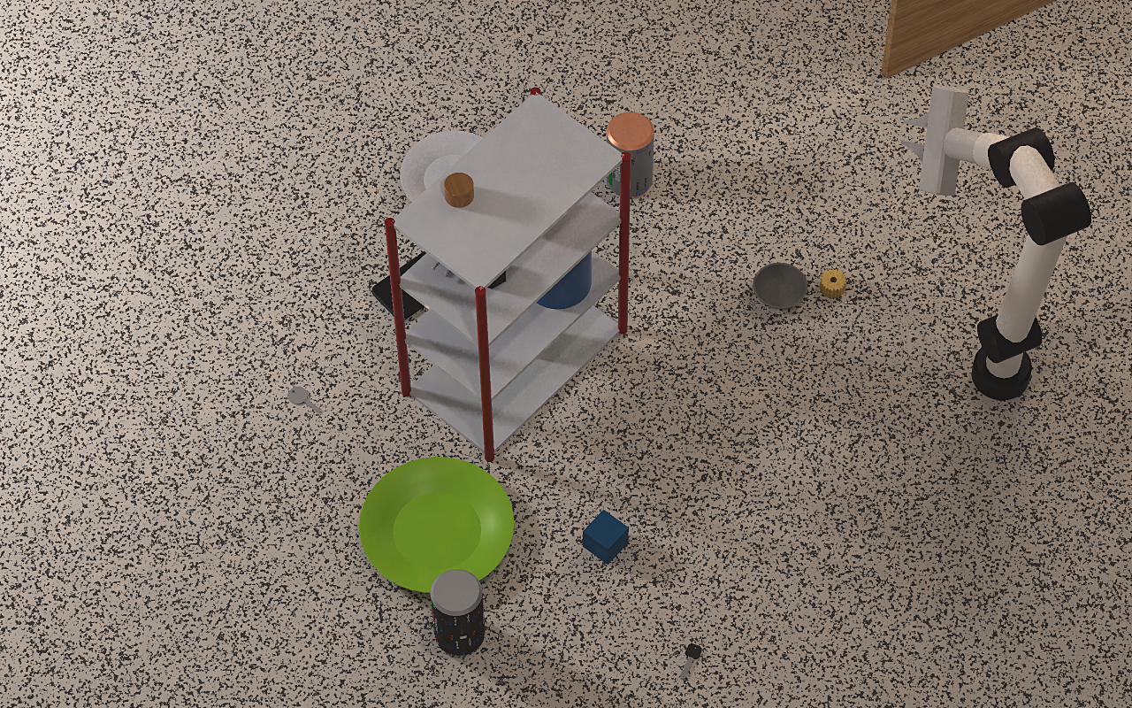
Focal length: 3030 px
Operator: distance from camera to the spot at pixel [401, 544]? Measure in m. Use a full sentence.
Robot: The depth of the spot at pixel [401, 544] is 4.00 metres.
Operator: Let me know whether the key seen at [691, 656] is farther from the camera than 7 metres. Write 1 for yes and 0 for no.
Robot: 0
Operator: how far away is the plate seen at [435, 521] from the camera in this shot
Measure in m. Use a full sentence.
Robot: From where the picture was taken, the plate seen at [435, 521] is about 4.01 metres away.
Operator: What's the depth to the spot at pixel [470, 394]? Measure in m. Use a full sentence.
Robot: The depth at the spot at pixel [470, 394] is 4.12 metres.
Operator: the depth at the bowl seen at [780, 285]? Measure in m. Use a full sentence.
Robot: The camera is separated from the bowl seen at [780, 285] by 4.21 metres.
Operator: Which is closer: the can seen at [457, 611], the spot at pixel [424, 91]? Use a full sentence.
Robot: Of the can seen at [457, 611] and the spot at pixel [424, 91], the one in front from the camera's view is the can seen at [457, 611].
